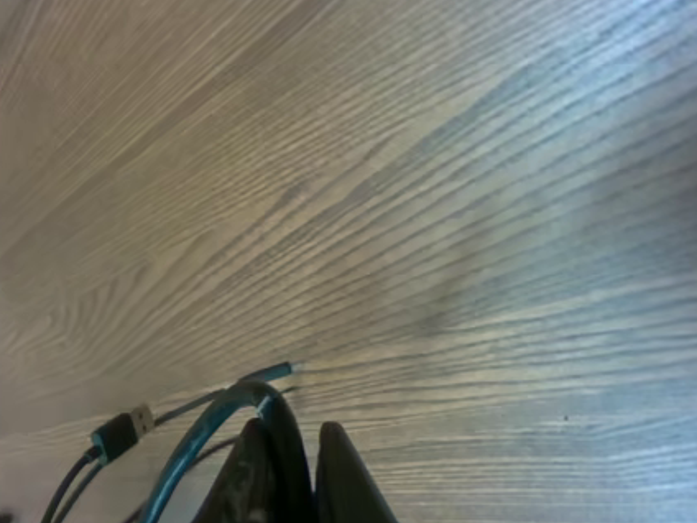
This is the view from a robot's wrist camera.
Operator: How far off is the surface at (377, 254) from whoever took this picture?
A. 58.9 cm B. 176.6 cm C. 102.0 cm D. 34.0 cm
Robot: D. 34.0 cm
Operator: Tell me the distance from the viewpoint to the surface at (364, 346).
A. 73.4 cm B. 36.4 cm
Robot: B. 36.4 cm
Operator: Please tell me the depth of the surface at (204, 7) as seen from the camera.
A. 35.4 cm B. 101.5 cm C. 172.1 cm D. 59.9 cm
Robot: A. 35.4 cm
Operator: how far away is the surface at (423, 436) from the camera in this shot
A. 36.1 cm B. 51.7 cm
Robot: A. 36.1 cm
